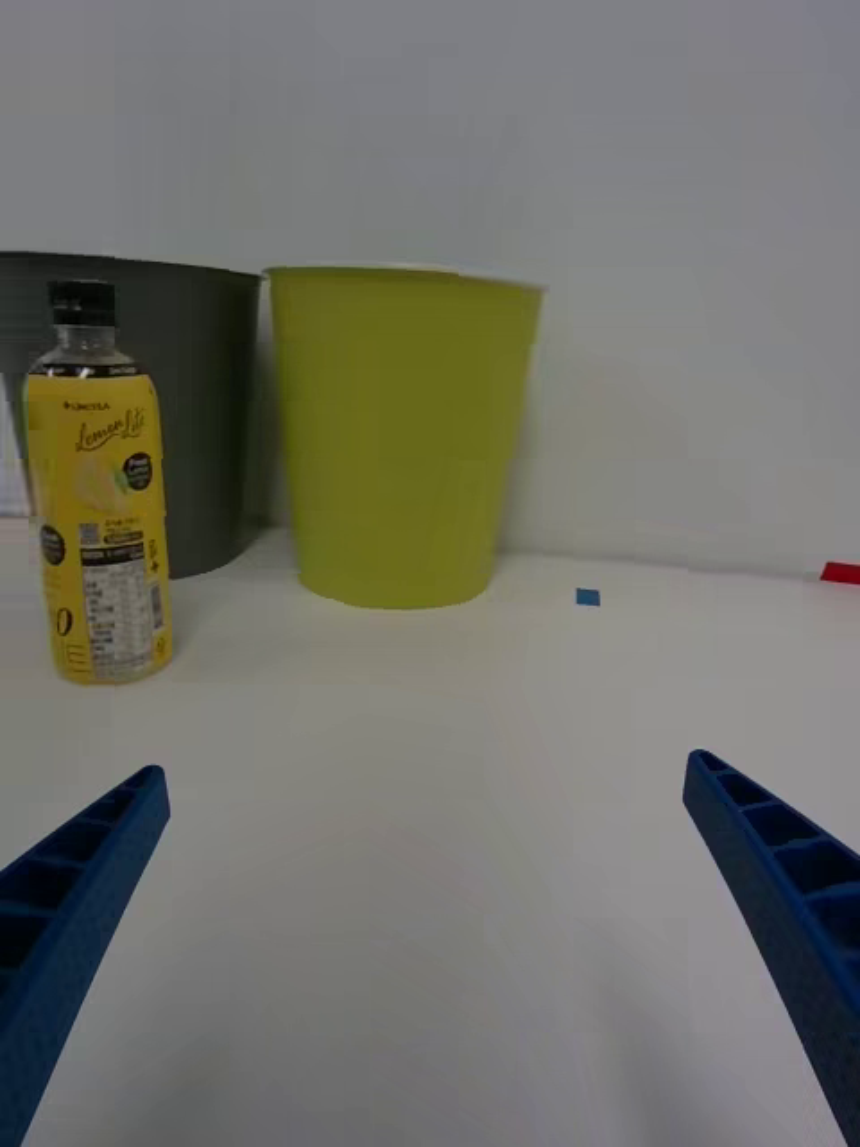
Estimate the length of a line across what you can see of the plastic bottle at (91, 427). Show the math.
Real size ~ 20.4 cm
Endpoints: (79, 281), (114, 683)
Apparent size = sqrt((114 - 79)**2 + (683 - 281)**2) = 404 px
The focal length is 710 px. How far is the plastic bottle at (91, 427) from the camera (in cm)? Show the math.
Distance from the camera = focal length * real size / apparent size = 710 * 20.4 / 404 = 35.9 cm
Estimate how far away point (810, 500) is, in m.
0.620
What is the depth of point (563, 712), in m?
0.388
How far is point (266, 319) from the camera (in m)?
0.615
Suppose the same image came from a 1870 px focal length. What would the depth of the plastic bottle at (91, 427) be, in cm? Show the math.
Distance from the camera = focal length * real size / apparent size = 1870 * 20.4 / 404 = 94.4 cm
